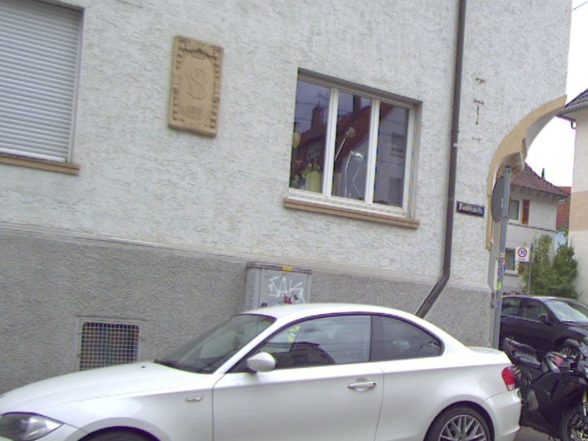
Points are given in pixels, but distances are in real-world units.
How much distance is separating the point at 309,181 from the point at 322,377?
16.6ft

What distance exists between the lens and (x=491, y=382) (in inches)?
219

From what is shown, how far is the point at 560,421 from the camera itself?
6.29 m

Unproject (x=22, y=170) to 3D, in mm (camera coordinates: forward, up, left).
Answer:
(7901, 489, 2893)

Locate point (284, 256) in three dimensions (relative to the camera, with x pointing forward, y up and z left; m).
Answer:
(9.11, -0.46, 0.10)

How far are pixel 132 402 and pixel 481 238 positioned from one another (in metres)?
7.37

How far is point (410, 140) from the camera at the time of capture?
33.8ft

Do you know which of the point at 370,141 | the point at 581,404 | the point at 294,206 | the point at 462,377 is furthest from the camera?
the point at 370,141

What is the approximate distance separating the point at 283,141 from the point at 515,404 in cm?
479

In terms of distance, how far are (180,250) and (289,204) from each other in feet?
5.19

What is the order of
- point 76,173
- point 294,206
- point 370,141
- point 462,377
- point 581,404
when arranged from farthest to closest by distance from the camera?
point 370,141 → point 294,206 → point 76,173 → point 581,404 → point 462,377

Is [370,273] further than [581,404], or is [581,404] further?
[370,273]

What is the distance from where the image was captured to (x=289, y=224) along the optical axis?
362 inches

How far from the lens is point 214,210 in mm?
8810

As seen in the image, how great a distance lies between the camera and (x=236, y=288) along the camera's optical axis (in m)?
8.74

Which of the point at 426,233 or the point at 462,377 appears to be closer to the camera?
the point at 462,377

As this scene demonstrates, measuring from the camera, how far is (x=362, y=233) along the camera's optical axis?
9.65 metres

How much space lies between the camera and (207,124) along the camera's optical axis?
8832 millimetres

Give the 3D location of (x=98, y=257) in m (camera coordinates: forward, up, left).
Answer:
(8.11, -0.43, 2.18)

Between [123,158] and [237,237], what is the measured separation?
161 cm

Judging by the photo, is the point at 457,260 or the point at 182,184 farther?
the point at 457,260

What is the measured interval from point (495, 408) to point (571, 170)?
2653 cm

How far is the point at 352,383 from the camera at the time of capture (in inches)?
196
